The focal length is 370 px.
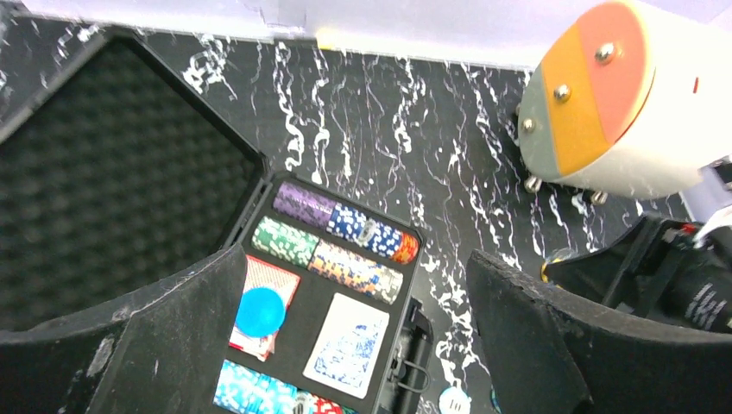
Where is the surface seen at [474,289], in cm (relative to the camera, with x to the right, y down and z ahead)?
(4.3, 2.9, 13.9)

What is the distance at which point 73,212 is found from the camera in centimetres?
31.9

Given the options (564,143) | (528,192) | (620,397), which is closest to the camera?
(620,397)

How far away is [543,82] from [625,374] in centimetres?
61.7

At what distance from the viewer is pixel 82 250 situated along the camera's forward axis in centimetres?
32.4

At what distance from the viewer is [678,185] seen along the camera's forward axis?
1.621 feet

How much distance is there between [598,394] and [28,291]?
15.11 inches

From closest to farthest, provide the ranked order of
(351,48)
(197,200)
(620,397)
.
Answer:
(620,397) < (197,200) < (351,48)

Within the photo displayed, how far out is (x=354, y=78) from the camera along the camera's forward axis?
62.0cm

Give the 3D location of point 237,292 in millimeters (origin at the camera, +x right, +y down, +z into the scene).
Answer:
(-47, 32, 144)

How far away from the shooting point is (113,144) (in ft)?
1.126

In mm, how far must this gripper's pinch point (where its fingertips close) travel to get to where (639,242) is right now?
263

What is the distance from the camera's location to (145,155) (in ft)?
1.202

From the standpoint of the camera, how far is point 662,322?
293mm

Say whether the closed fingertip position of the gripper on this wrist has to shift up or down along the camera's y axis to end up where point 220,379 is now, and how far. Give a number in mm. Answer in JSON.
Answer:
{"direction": "down", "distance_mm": 140}

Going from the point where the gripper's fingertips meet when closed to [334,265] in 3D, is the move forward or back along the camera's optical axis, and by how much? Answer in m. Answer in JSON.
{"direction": "forward", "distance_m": 0.265}

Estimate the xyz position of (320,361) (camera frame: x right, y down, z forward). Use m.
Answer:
(-0.039, 0.154, 0.380)

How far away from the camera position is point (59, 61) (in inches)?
20.15

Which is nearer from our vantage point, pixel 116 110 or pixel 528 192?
pixel 116 110

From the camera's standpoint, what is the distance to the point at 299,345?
0.387m

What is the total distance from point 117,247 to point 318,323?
20.8 centimetres

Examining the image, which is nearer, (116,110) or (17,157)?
(17,157)

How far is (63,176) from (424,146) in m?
0.460

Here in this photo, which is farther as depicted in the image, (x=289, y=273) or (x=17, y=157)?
(x=289, y=273)

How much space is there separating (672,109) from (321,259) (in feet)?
1.392

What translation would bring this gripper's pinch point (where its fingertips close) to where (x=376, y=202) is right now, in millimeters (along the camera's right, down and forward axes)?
(27, -30, 387)

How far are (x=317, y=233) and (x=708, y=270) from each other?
0.351 m
